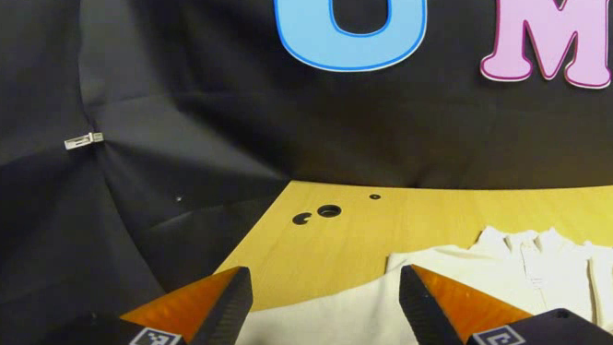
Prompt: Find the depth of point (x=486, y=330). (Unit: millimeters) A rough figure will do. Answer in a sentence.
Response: The z-distance from the camera to point (x=486, y=330) is 76mm.

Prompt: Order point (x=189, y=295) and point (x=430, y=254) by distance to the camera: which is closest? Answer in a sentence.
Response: Depth-wise, of point (x=189, y=295) and point (x=430, y=254), the nearer is point (x=189, y=295).

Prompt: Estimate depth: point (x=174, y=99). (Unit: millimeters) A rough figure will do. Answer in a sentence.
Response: The range from the camera to point (x=174, y=99) is 652mm.

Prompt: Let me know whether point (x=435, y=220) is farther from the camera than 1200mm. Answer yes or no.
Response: No.

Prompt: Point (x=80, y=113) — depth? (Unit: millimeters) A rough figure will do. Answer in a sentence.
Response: The camera is separated from point (x=80, y=113) by 519mm.

